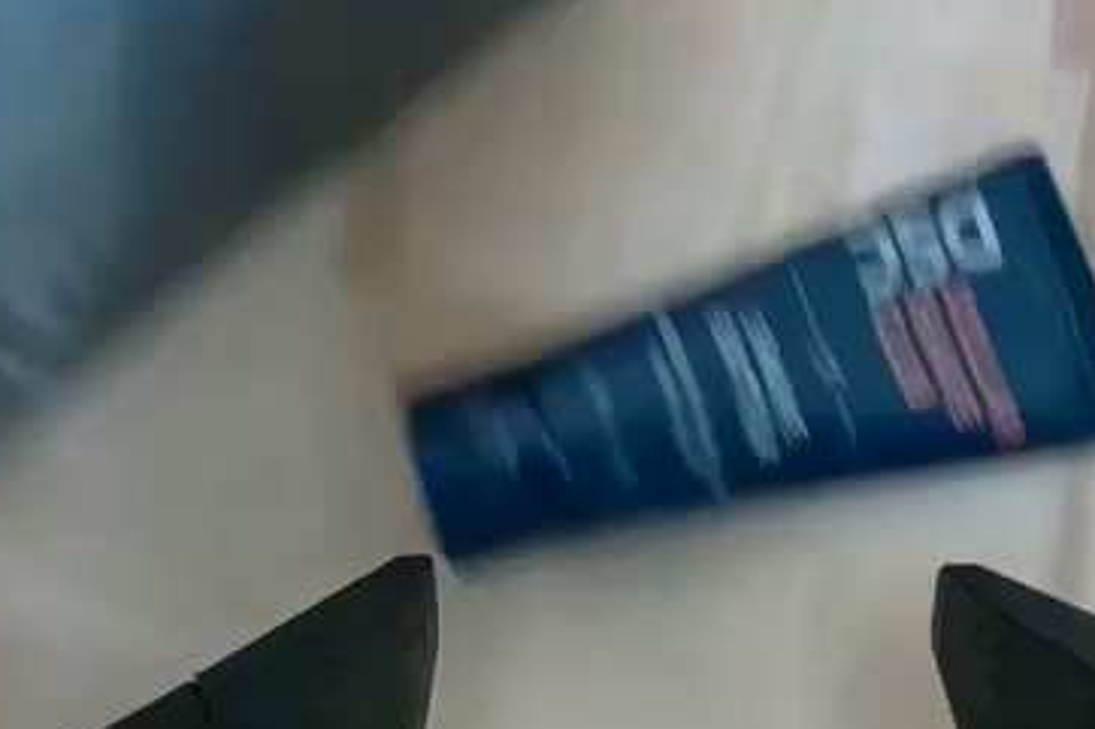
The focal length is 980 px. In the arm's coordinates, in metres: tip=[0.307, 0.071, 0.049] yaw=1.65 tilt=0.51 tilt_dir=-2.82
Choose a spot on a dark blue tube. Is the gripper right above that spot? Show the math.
Dark blue tube: at (772, 397)
Where the gripper would land: (702, 592)
Gap right in the picture ≈ 0.011 m
Gap up in the picture ≈ 0.027 m
Picture right, in the arm's axes = (cos(yaw), sin(yaw)) = (cos(1.65), sin(1.65)) = (-0.079, 0.997)
Picture up, in the arm's axes = (-sin(yaw), cos(yaw)) = (-0.997, -0.079)
Move = gap right · picture right + gap up · picture up = 0.011 · (-0.079, 0.997) + 0.027 · (-0.997, -0.079) = (-0.028, 0.009) m
Goal = tip + move = (0.307, 0.071) + (-0.028, 0.009) = (0.279, 0.080) m
Length of the move = √((-0.028)² + 0.009²) = 0.029 m
Lined up (within 0.02 m)? 0.029 ≥ 0.02, so no
